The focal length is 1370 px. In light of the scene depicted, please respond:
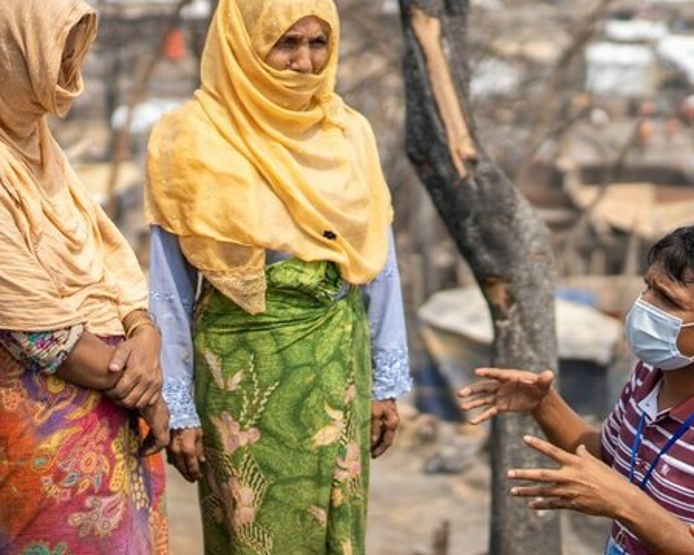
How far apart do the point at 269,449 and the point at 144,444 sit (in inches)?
13.8

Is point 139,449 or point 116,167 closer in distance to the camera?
point 139,449

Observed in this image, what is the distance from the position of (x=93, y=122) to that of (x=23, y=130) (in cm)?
2170

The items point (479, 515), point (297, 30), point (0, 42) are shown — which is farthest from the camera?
point (479, 515)

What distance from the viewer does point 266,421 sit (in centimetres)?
296

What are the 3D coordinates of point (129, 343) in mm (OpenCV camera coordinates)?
(-412, 126, 2591)

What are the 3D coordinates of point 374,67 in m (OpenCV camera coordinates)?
(0.42, -3.22, 20.98)

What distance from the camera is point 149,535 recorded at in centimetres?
272

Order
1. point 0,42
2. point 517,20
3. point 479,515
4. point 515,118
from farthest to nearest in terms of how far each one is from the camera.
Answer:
point 517,20
point 515,118
point 479,515
point 0,42

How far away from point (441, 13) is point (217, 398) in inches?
88.9

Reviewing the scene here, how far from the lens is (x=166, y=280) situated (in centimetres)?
295

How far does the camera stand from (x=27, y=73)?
244 cm

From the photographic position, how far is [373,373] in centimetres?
322

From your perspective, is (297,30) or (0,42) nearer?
(0,42)

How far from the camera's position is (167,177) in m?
2.96

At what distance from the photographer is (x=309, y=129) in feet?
10.1

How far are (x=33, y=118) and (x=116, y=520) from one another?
0.76 m

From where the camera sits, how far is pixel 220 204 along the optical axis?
292 cm

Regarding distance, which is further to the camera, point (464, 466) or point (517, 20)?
point (517, 20)

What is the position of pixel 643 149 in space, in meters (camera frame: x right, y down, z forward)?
(5.21, -2.25, 24.11)

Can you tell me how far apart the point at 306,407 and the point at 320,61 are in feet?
2.47

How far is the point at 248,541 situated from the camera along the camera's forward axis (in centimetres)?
300

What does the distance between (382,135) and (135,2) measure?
20.3 ft
